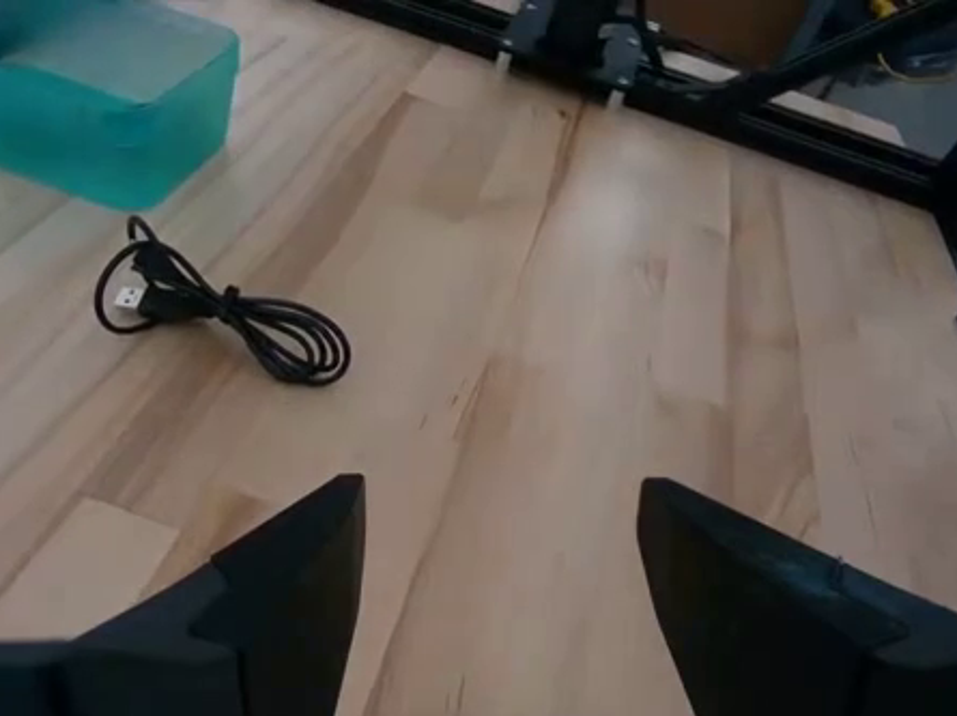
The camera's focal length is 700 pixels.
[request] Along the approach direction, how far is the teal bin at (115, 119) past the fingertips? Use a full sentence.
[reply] Ignoring sideways offset, the teal bin at (115, 119) is ahead of the fingertips along the gripper's axis by 0.283 metres.
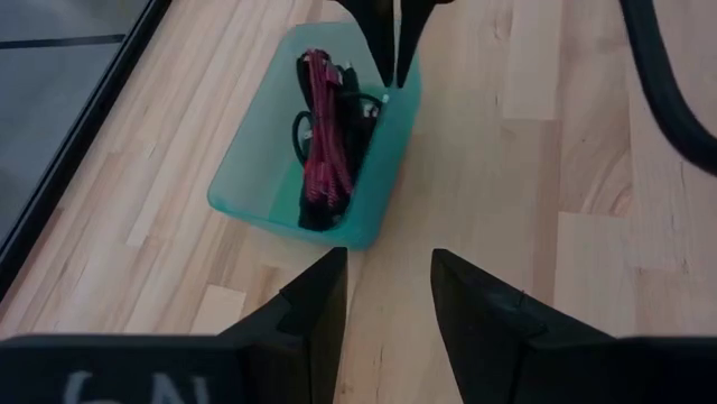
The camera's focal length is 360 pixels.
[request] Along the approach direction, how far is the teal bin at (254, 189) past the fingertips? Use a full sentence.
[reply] Ignoring sideways offset, the teal bin at (254, 189) is ahead of the fingertips along the gripper's axis by 0.221 metres.
